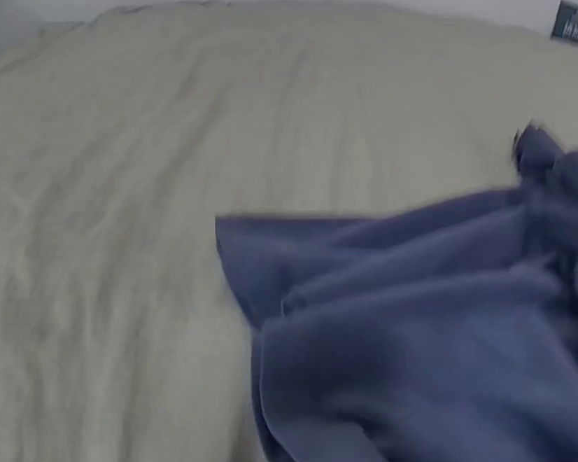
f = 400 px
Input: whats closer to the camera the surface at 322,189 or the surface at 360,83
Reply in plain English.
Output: Between the surface at 360,83 and the surface at 322,189, the nearer to the camera turns out to be the surface at 322,189.
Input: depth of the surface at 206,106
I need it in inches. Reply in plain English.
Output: From the viewpoint of this photo, the surface at 206,106 is 13.4 inches away.
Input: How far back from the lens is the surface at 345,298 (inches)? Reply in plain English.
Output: From the viewpoint of this photo, the surface at 345,298 is 6.3 inches away.
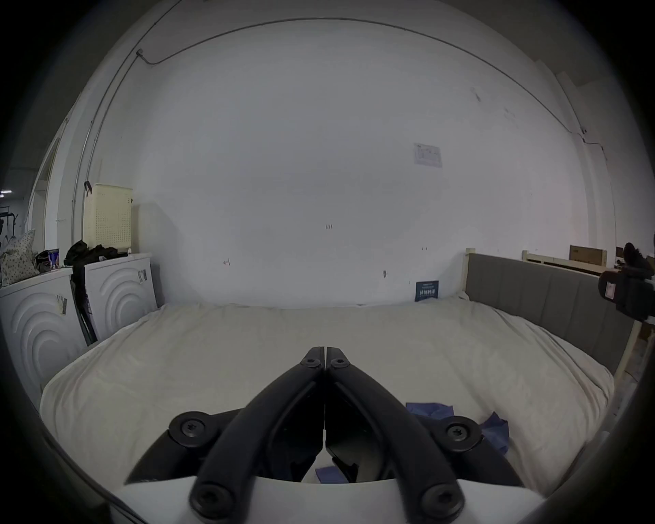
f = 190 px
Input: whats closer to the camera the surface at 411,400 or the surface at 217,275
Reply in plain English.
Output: Between the surface at 217,275 and the surface at 411,400, the nearer to the camera turns out to be the surface at 411,400.
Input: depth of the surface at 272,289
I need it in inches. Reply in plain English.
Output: From the viewpoint of this photo, the surface at 272,289 is 44.7 inches away.
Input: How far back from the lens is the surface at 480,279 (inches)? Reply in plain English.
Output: From the viewpoint of this photo, the surface at 480,279 is 36.7 inches away.
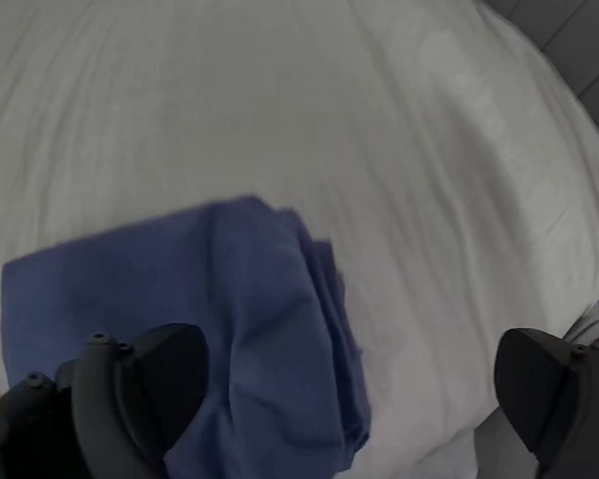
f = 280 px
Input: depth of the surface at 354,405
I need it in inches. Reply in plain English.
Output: From the viewpoint of this photo, the surface at 354,405 is 6.6 inches away.
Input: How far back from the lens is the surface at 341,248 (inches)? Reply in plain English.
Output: From the viewpoint of this photo, the surface at 341,248 is 8.2 inches away.
